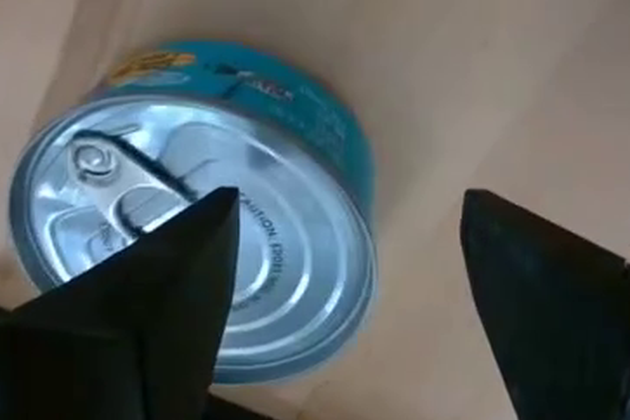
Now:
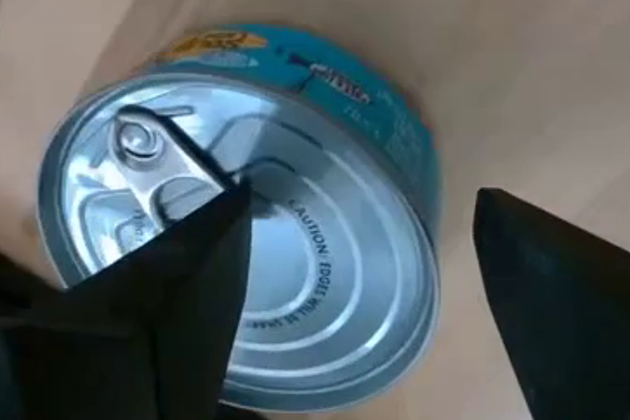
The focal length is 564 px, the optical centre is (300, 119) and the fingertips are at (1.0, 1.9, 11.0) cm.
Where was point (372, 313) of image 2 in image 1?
[322, 286]
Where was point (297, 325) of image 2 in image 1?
[260, 304]
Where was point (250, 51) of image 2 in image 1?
[182, 68]
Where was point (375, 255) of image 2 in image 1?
[319, 234]
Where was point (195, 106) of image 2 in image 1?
[141, 123]
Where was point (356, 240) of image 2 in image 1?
[301, 223]
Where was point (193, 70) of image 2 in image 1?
[134, 92]
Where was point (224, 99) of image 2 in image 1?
[165, 113]
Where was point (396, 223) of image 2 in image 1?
[333, 204]
